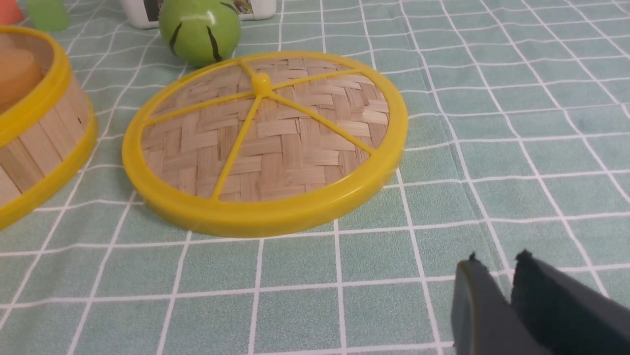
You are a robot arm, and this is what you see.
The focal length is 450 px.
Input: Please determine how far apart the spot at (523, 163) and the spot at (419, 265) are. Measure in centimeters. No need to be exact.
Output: 12 centimeters
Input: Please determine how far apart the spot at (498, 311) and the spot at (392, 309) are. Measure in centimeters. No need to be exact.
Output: 17 centimeters
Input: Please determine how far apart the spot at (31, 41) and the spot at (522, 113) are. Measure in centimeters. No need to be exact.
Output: 43 centimeters
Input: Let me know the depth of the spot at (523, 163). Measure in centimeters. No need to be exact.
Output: 33 centimeters
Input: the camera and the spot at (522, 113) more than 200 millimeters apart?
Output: yes
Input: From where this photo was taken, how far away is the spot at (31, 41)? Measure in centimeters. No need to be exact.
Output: 40 centimeters
